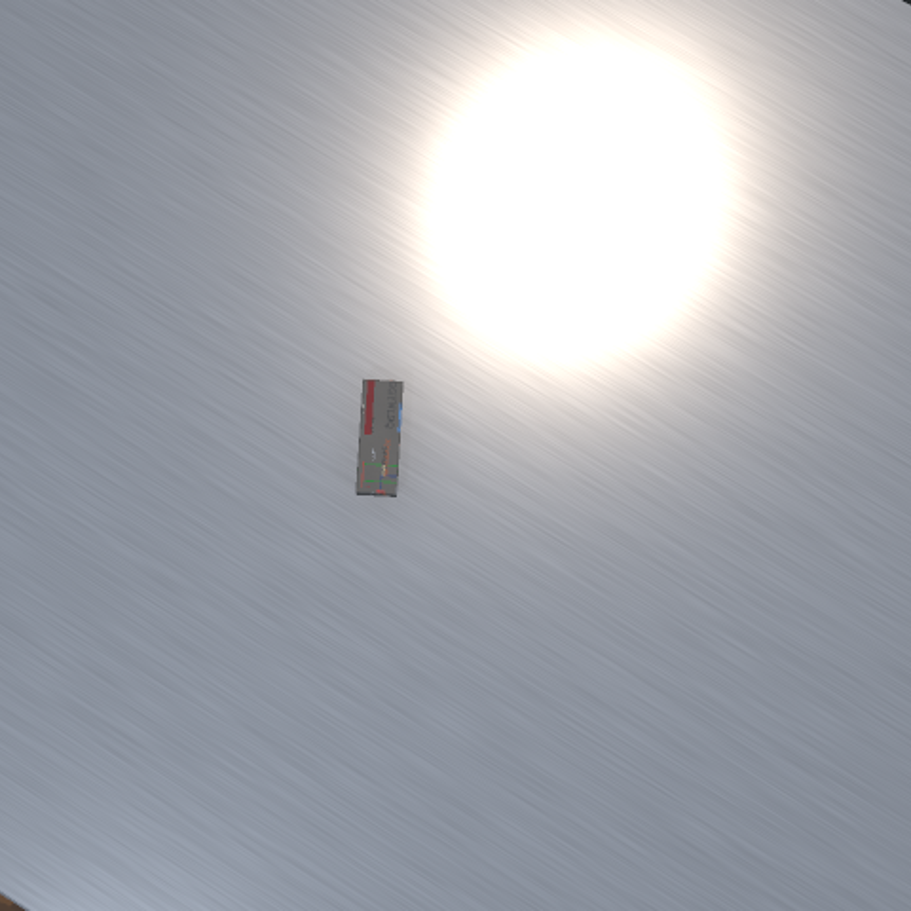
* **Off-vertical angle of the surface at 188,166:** 90°
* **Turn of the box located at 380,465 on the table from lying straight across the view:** 87°
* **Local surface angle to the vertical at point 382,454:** 90°
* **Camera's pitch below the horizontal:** 80°
